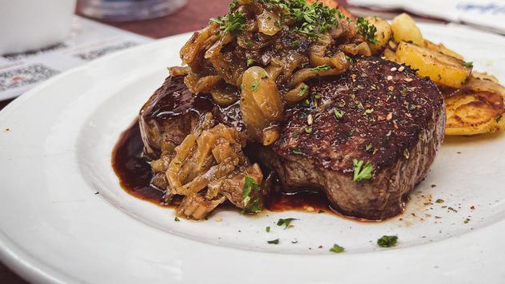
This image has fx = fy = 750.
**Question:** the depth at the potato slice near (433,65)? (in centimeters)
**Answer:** That's 38.3 centimetres.

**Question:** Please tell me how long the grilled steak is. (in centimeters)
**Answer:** Around 13.3 centimetres long.

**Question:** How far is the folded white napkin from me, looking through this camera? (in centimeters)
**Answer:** Close to 50.2 centimetres.

